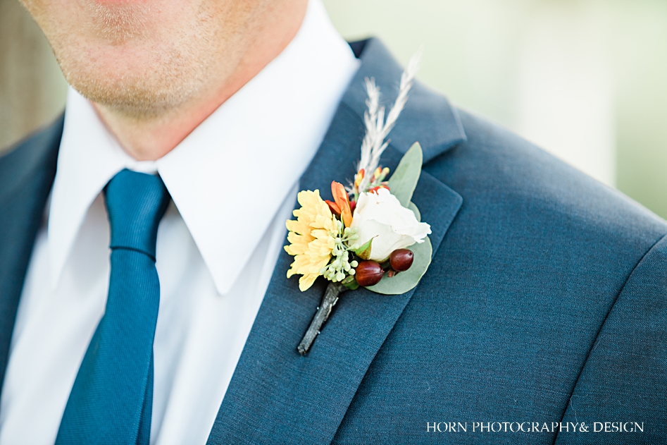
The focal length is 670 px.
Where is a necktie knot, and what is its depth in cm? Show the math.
Pixel: (135, 210)
Edges: (135, 171), (135, 250)
Apparent size = 250 − 171 = 79 px
True size ≈ 4.3 cm
Depth = focal length × true size / apparent size = 670 × 4.3 / 79 = 36.5 cm
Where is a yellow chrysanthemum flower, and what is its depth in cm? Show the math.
Pixel: (310, 238)
Edges: (305, 290), (315, 190)
Apparent size = √((315 − 305)² + (290 − 190)²) = 100 px
True size ≈ 4.9 cm
Depth = focal length × true size / apparent size = 670 × 4.9 / 100 = 32.8 cm
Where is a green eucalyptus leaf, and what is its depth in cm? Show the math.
Pixel: (408, 274)
Edges: (383, 293), (432, 247)
Apparent size = √((432 − 383)² + (293 − 247)²) = 67 px
True size ≈ 3.3 cm
Depth = focal length × true size / apparent size = 670 × 3.3 / 67 = 33.0 cm
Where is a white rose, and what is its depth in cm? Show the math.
Pixel: (386, 224)
Edges: (356, 205), (422, 242)
Apparent size = √((422 − 356)² + (242 − 205)²) = 76 px
True size ≈ 3.6 cm
Depth = focal length × true size / apparent size = 670 × 3.6 / 76 = 31.7 cm
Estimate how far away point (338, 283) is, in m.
0.336
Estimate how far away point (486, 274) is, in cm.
33.7
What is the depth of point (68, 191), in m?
0.405
